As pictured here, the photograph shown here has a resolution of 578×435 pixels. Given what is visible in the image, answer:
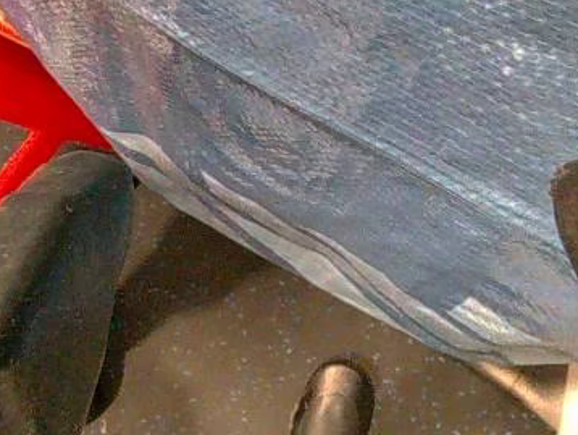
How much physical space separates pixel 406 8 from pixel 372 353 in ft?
1.805

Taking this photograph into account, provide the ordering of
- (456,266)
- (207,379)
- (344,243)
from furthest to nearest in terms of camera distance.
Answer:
(207,379) > (344,243) > (456,266)

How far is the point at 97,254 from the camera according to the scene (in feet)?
0.261

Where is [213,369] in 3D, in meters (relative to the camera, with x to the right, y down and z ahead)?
(-0.076, 0.151, 0.664)

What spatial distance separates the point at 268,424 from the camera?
656mm

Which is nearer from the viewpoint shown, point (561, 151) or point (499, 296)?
point (561, 151)

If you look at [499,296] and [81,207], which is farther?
[499,296]

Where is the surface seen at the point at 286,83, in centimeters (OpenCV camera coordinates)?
(-0.1, -3.7, 18.0)

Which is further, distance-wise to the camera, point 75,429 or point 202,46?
point 202,46

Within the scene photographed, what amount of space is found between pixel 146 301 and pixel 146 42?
0.492 metres

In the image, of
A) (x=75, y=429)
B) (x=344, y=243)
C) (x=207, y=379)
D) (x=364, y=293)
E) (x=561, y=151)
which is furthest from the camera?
(x=207, y=379)

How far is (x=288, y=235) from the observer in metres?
0.332

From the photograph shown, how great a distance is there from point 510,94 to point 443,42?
0.019 m

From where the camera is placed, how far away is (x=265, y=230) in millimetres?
352

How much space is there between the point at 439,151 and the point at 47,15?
18.7cm

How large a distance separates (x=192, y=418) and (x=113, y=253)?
0.612 metres

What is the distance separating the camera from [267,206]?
0.976 feet

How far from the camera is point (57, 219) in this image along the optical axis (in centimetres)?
7.2

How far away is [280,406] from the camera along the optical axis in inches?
25.84

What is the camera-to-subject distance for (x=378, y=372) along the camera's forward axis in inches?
25.61

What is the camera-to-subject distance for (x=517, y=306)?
0.242 metres

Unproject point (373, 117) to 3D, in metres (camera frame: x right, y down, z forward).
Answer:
(0.022, -0.027, 0.173)

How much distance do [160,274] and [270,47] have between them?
53.3 centimetres
